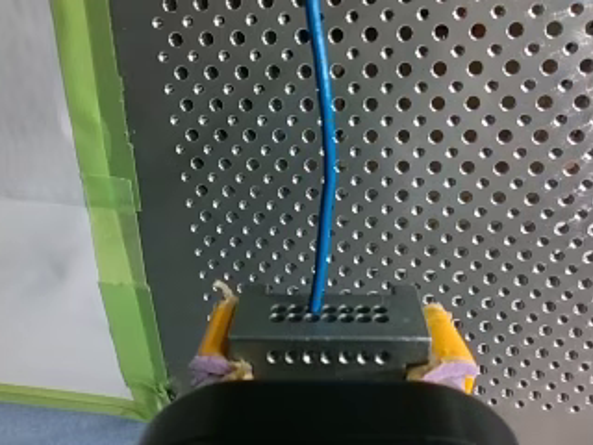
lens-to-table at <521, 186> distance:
0.344 m
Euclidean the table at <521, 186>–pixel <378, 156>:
0.091 m
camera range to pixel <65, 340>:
0.499 m
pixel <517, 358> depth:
0.399 m
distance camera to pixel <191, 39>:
0.351 m
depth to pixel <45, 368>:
0.523 m
